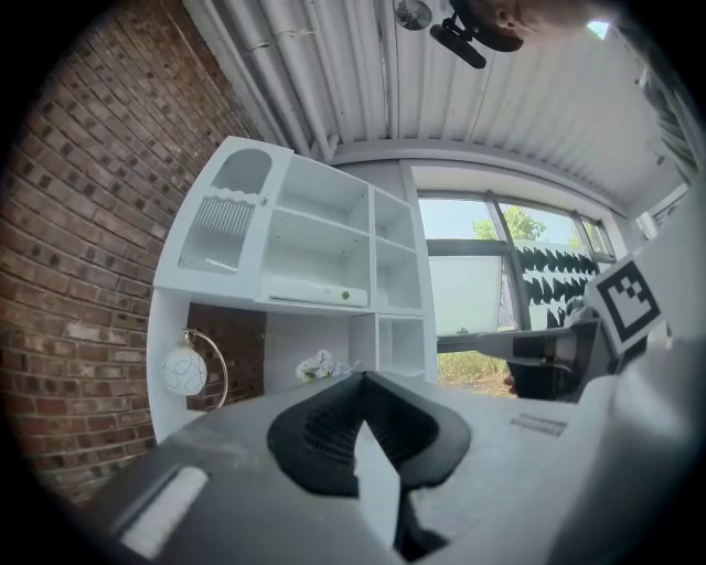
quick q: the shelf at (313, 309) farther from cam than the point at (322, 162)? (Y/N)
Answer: N
